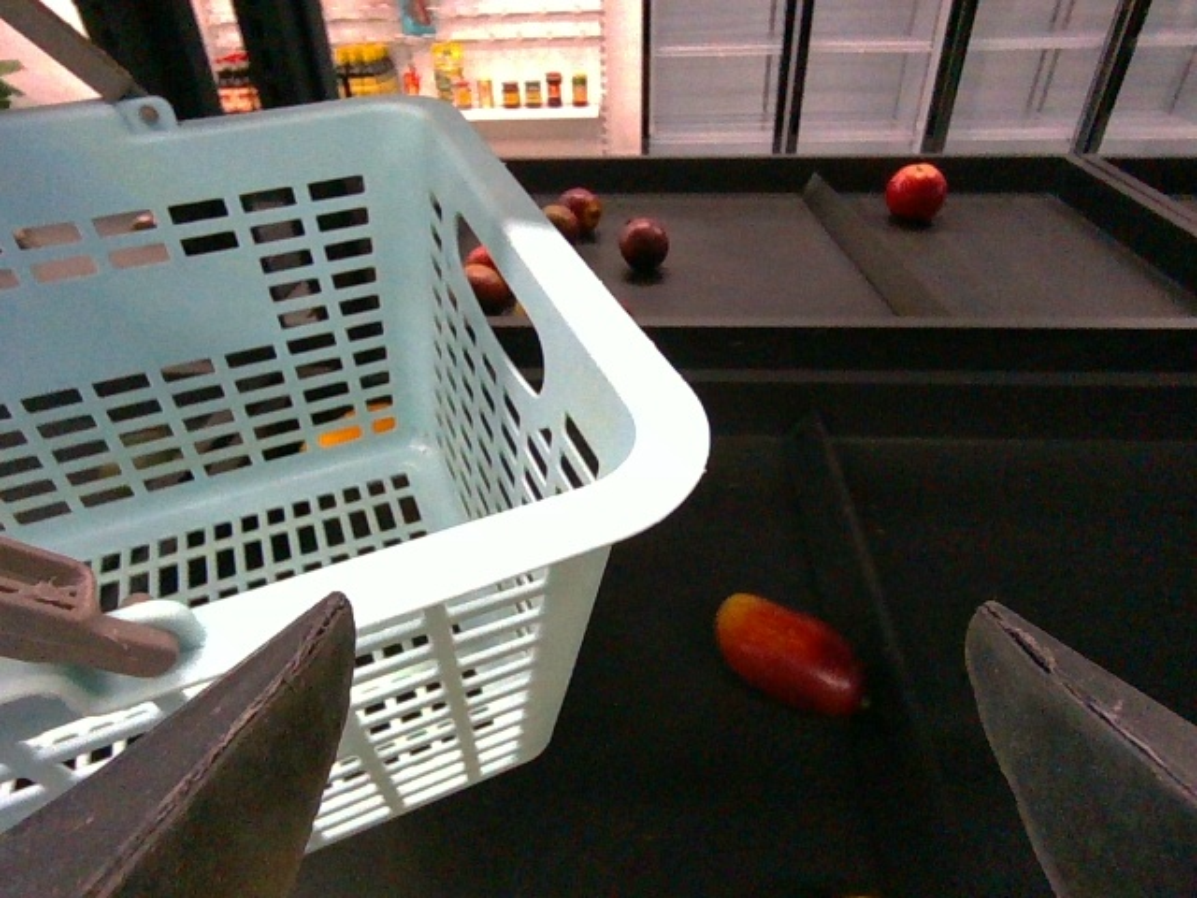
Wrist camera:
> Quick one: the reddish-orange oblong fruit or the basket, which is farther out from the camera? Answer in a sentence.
The reddish-orange oblong fruit is further away.
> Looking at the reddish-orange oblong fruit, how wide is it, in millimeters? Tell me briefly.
The reddish-orange oblong fruit: about 68 mm.
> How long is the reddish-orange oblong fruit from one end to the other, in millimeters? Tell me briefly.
About 112 mm, I think.
